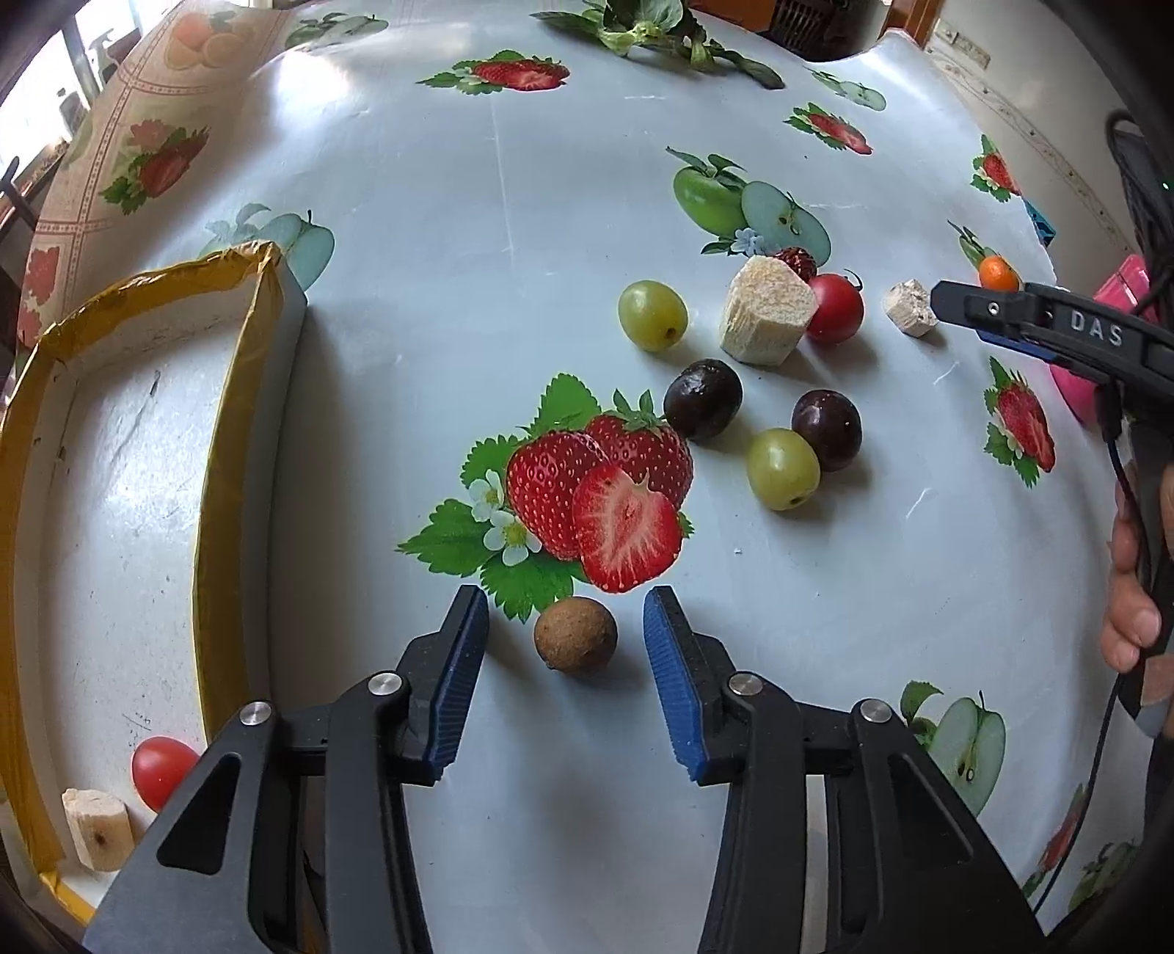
Measuring horizontal pixel position from the image's left edge, is the red cherry tomato at 837,319 farther from that edge than the brown round fruit at 577,627?

Yes.

If the brown round fruit at 577,627 and the red cherry tomato at 837,319 got mixed up and traded places, where would the red cherry tomato at 837,319 sit relative to the brown round fruit at 577,627 afterward, right or left?

Left.

